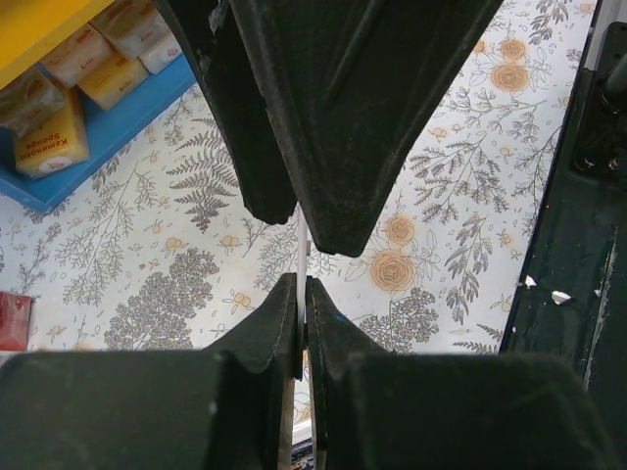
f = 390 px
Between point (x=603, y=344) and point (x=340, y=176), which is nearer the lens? Point (x=340, y=176)
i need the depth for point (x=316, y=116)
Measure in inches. Around 3.2 in
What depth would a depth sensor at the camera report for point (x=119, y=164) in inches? Around 17.2 in
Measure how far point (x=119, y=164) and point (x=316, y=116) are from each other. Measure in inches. Around 16.5 in
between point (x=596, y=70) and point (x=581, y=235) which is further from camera Point (x=596, y=70)
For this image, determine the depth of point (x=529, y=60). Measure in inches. Around 16.7 in
